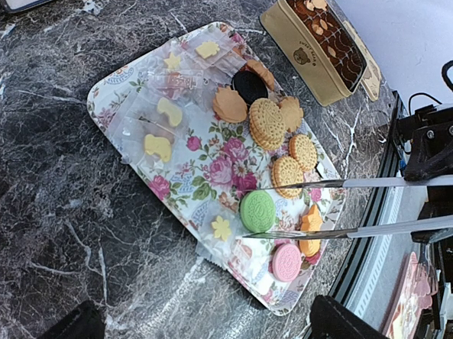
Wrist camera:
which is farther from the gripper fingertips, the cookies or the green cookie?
The cookies.
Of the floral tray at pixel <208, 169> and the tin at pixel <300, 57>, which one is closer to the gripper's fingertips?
The floral tray.
